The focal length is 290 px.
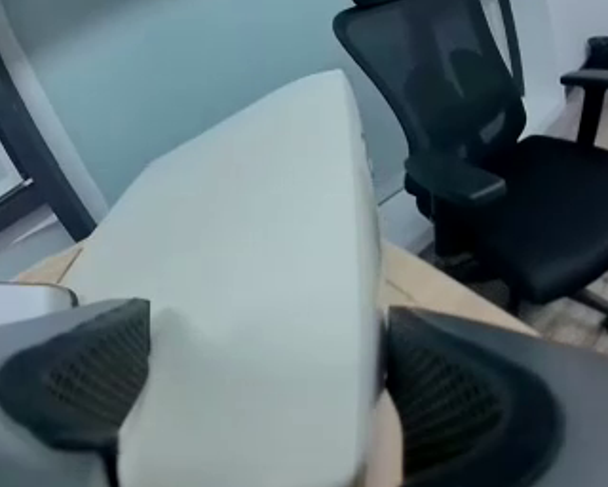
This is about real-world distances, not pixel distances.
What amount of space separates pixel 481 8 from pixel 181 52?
1.043 m

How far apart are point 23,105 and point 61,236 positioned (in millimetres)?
507

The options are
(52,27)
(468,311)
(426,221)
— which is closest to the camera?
(468,311)

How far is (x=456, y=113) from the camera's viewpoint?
0.739 m

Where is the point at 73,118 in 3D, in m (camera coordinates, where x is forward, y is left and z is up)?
(0.731, 0.800, 0.390)

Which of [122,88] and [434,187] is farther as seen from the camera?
[122,88]

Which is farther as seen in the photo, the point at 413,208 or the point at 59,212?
the point at 413,208

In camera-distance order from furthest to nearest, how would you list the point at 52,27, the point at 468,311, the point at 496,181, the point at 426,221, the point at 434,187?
the point at 426,221, the point at 52,27, the point at 434,187, the point at 496,181, the point at 468,311

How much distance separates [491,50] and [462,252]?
63.3 cm

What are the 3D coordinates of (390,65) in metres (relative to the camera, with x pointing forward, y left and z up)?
(0.682, -0.256, 0.475)

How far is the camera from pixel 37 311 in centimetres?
12.6

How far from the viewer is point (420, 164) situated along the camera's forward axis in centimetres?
56.4

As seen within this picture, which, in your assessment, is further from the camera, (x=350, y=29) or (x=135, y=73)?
(x=135, y=73)

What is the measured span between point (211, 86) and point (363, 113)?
2.303ft

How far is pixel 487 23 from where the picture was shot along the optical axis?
0.666 m

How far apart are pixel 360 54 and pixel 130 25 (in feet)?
2.561

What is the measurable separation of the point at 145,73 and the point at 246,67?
0.376 metres

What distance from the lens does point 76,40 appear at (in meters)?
0.610

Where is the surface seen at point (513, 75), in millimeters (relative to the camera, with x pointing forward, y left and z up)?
(1594, -1549, 1077)

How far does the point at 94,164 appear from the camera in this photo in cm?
83.9

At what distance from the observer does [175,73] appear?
0.812 m

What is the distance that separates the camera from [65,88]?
67.0cm

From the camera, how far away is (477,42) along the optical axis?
68.1 cm
